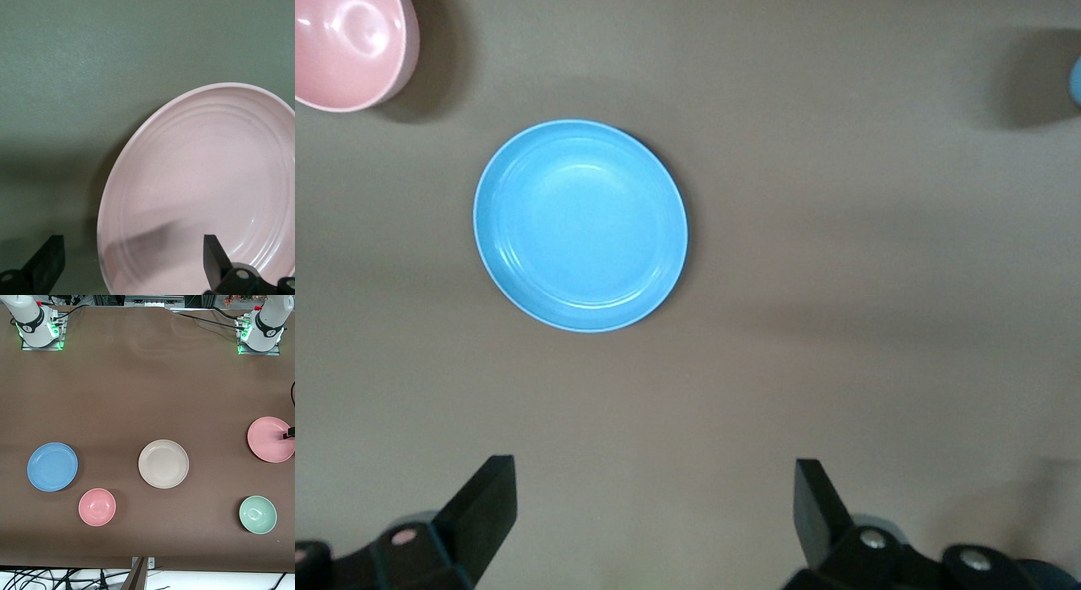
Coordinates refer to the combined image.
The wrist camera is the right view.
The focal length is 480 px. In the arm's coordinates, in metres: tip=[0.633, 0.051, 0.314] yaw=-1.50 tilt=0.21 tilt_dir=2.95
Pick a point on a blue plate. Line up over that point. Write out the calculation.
Blue plate: pixel (581, 225)
Where the gripper would land: (694, 255)
Error right in the image: about -0.108 m
Error up in the image: about 0.030 m
Image right, in the arm's axes = (cos(yaw), sin(yaw)) = (cos(-1.50), sin(-1.50)) = (0.071, -0.997)
Image up, in the arm's axes = (-sin(yaw), cos(yaw)) = (0.997, 0.071)
Move = error right * image right + error up * image up = -0.108 * (0.071, -0.997) + 0.030 * (0.997, 0.071) = (0.022, 0.110) m
Goal = tip + move = (0.633, 0.051) + (0.022, 0.110) = (0.655, 0.161) m
Length of the move = sqrt(0.022^2 + 0.110^2) = 0.112 m
Lined up before moving (within 0.02 m)? 0.112 >= 0.02, so no
